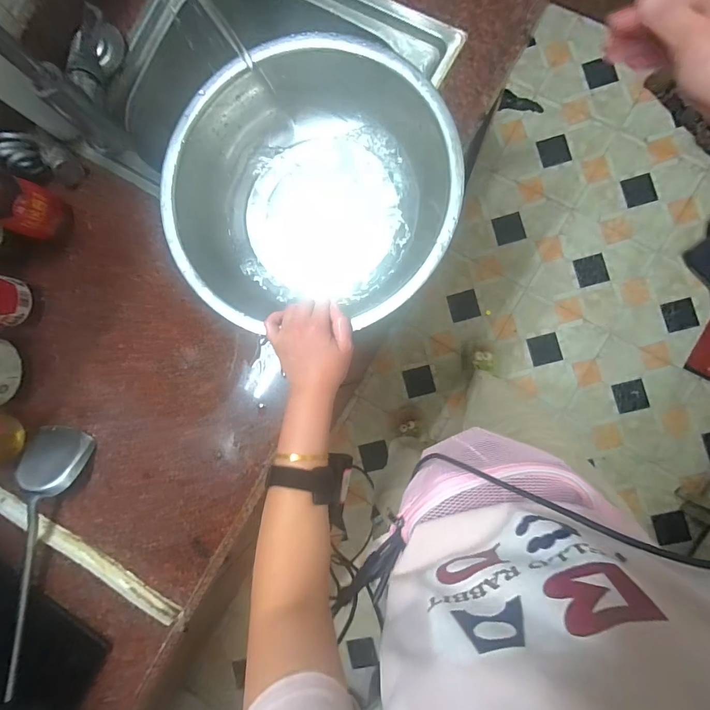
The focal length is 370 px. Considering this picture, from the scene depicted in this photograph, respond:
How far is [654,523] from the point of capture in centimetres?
118.6

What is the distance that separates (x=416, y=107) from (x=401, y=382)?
92.2 cm

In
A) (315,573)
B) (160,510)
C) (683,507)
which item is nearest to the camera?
(315,573)

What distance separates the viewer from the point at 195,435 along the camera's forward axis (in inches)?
20.40

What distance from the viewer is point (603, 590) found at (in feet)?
0.668

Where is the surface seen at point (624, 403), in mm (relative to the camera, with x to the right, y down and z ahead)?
(877, 159, 1196)

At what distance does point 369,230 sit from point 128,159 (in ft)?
1.283

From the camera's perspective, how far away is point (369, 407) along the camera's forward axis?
127.5 centimetres

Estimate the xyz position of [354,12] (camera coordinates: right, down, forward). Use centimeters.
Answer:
(0.0, -49.1, 52.7)

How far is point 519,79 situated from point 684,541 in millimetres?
1629

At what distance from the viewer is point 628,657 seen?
16.6 centimetres

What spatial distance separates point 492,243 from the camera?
1266 millimetres

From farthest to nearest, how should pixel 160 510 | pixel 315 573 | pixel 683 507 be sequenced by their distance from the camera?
pixel 683 507, pixel 160 510, pixel 315 573

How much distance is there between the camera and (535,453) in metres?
0.385

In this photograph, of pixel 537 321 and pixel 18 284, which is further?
pixel 537 321

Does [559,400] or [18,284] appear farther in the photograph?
[559,400]

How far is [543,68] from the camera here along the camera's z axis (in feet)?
4.117

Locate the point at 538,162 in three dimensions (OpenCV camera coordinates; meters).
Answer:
(0.627, -0.659, 1.259)

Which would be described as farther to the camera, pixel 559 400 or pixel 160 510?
pixel 559 400

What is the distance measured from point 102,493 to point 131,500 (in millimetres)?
45

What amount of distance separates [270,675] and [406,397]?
39.25 inches

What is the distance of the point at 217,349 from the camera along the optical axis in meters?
0.521

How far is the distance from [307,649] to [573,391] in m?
1.190
